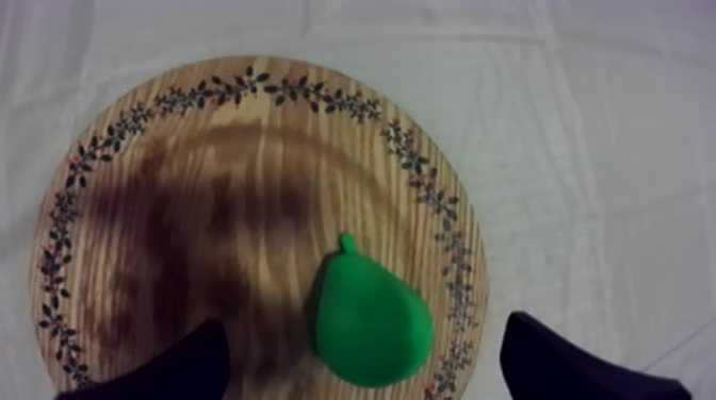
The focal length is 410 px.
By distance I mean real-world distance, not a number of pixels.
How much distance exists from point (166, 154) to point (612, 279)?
0.383m

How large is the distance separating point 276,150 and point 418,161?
9.8 centimetres

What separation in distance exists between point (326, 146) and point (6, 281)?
0.277 meters

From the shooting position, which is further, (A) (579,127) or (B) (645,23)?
(B) (645,23)

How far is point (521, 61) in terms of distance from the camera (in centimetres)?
33.1

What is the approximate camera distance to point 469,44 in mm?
322

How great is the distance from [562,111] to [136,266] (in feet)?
1.200

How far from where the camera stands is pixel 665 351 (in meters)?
0.328

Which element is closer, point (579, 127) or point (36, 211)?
point (36, 211)

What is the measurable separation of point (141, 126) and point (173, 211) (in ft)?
0.211

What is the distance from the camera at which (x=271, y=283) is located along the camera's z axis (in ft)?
0.863

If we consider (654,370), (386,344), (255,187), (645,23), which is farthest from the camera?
(645,23)

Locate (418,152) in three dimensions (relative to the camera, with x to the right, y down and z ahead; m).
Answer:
(0.043, -0.036, 0.288)

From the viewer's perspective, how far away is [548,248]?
309 millimetres

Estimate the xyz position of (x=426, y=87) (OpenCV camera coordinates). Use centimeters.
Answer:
(5.4, -9.0, 30.8)

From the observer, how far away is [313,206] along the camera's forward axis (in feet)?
0.903

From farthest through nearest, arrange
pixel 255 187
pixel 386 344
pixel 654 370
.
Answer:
pixel 654 370 > pixel 255 187 > pixel 386 344

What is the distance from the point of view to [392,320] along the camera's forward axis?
8.94 inches

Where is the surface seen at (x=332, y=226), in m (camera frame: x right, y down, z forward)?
(-0.016, 0.015, 0.276)

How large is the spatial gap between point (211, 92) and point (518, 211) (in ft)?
0.807

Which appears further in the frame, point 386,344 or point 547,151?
point 547,151

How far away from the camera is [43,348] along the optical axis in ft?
0.719

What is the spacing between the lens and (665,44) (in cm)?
39.3
